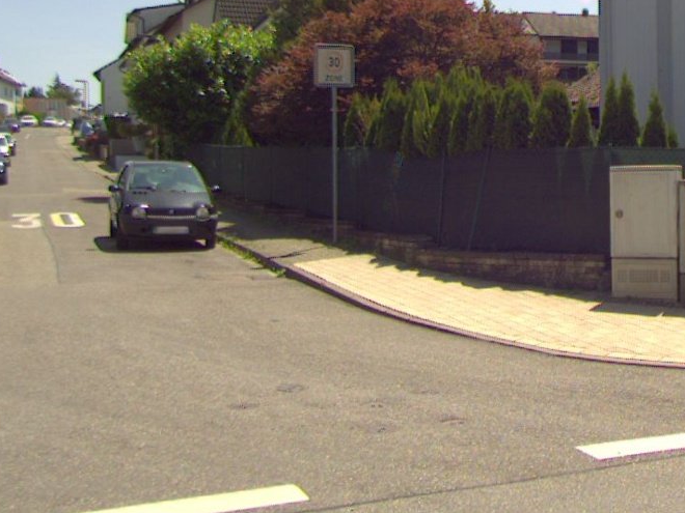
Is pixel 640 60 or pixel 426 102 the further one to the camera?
pixel 640 60

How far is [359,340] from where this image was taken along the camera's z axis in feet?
30.1

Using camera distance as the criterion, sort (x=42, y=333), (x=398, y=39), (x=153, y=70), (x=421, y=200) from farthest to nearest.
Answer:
1. (x=153, y=70)
2. (x=398, y=39)
3. (x=421, y=200)
4. (x=42, y=333)

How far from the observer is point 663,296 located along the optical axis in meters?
10.7

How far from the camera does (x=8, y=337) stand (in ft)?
30.4

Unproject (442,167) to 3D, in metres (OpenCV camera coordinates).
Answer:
(1.38, -1.16, 13.96)

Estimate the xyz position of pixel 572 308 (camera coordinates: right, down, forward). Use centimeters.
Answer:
(236, 53, 1038)

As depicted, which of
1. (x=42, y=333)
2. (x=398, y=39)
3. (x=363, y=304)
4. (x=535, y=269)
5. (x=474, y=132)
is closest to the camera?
(x=42, y=333)

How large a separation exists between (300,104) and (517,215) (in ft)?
24.5

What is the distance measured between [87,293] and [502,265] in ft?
15.2

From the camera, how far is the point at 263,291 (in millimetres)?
12272

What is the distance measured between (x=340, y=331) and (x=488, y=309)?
1743 mm

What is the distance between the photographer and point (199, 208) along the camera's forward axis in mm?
18247

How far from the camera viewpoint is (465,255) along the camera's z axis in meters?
12.8

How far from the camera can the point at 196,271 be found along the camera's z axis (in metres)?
14.4

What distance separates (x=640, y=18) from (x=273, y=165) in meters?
9.09

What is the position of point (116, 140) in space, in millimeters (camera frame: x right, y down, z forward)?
(-12789, -6633, 63360)

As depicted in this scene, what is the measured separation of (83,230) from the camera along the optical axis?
67.7 feet

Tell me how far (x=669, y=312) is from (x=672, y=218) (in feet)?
3.74

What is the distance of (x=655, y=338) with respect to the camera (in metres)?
8.93

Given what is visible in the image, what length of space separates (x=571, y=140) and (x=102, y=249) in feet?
27.3

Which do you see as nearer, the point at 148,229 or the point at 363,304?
the point at 363,304
